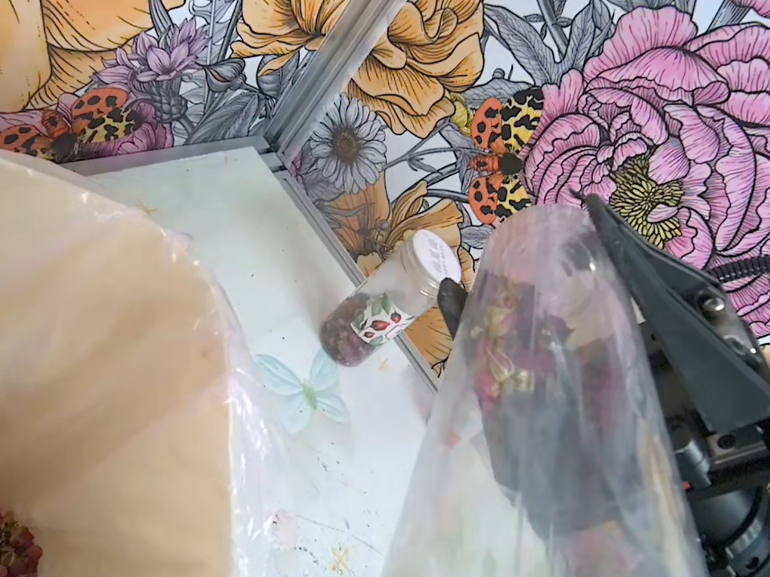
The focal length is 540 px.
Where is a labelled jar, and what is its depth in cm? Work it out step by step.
Location: (395, 296)
Edges: (328, 353), (450, 246)
Apparent size = sqrt((450 - 328)^2 + (353 - 246)^2) = 162 px
Physical size: about 17.6 cm
Depth = focal length * physical size / apparent size = 540 * 17.6 / 162 = 58.7 cm
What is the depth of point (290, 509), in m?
0.491
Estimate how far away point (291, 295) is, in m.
0.626
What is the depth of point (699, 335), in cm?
16.8
